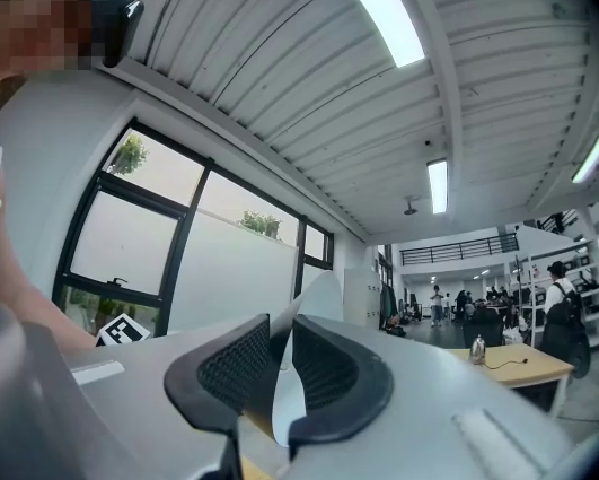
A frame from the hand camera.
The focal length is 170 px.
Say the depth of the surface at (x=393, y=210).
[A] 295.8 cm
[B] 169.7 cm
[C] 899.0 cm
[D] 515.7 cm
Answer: [A]
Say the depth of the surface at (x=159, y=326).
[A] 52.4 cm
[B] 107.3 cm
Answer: [B]
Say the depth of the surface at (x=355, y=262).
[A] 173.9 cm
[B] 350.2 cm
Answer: [B]
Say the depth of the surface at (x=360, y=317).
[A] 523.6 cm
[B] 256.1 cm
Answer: [B]
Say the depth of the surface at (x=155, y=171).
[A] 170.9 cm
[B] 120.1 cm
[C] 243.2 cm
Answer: [B]
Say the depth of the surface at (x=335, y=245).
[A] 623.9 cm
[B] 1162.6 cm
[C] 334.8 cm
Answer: [C]
